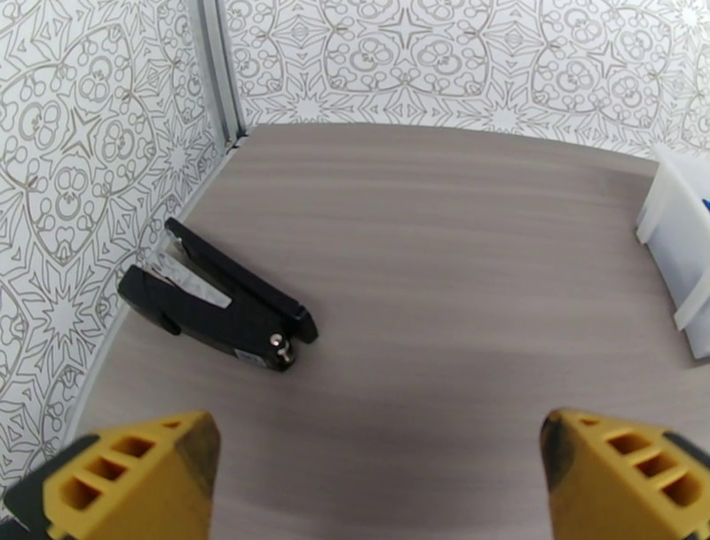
<question>Estimate the distance between the camera and the surface at (233, 332). A rough figure will do. Tell me briefly.</question>
<answer>Maybe 0.19 metres.</answer>
<question>Find the depth of the surface at (593, 79). A rough figure will do. Tell me briefly.</question>
<answer>Around 0.34 metres.</answer>
<question>What distance separates the surface at (185, 109) from the camera? A rough figure will do. Tell me briefly.</question>
<answer>The depth is 0.37 metres.</answer>
<question>Estimate depth: the surface at (136, 317). A rough figure will do. Tell me briefly.</question>
<answer>Approximately 0.23 metres.</answer>
<question>Say the depth of the surface at (656, 255). A rough figure will do. Tell me briefly.</question>
<answer>About 0.24 metres.</answer>
